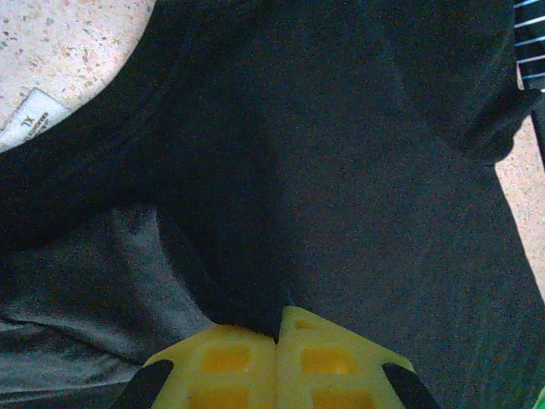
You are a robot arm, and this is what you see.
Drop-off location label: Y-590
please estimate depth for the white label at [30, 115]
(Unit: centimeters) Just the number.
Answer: 15.6
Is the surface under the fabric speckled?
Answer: Yes, the pale surface under the fabric is speckled.
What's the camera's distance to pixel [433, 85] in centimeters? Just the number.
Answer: 27.7
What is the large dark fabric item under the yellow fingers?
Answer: A dark shirt
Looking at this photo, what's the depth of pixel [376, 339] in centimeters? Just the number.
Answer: 29.4
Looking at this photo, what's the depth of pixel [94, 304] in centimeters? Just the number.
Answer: 17.1
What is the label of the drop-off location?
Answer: The drop-off location label is Y-590.
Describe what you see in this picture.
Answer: A gripper with yellow fingers is over a dark shirt spread on a pale speckled surface, with a white tag near the upper left and part of a dark slatted object at the upper right.
